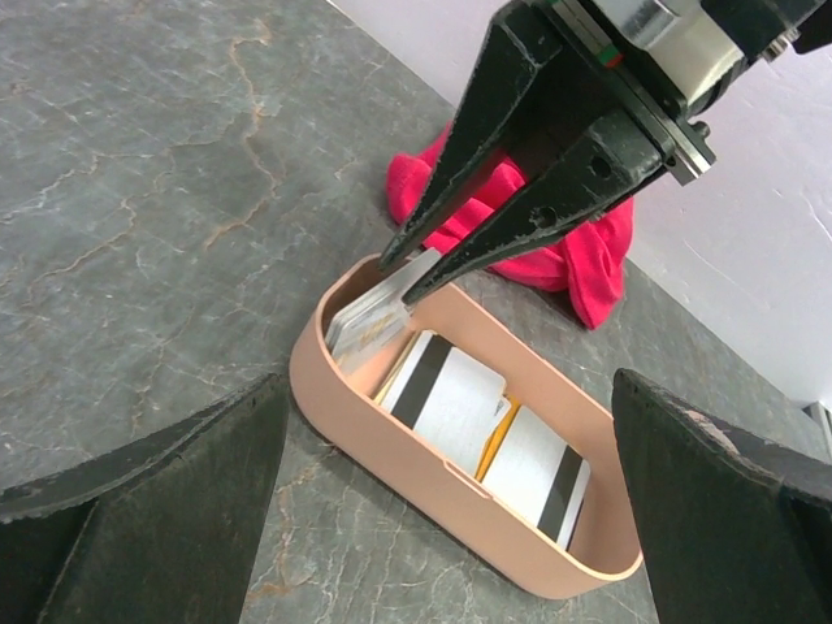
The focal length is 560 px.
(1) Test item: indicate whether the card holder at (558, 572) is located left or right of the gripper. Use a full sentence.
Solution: The lateral correction needed for the card holder at (558, 572) is to the right.
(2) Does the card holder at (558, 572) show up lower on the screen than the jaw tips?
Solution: Yes.
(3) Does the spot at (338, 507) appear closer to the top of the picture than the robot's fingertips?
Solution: No.
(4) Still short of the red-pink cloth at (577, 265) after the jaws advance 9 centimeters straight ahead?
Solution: yes
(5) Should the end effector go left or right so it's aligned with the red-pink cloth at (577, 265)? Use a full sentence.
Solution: With the gripper as reference, the red-pink cloth at (577, 265) sits to the right.
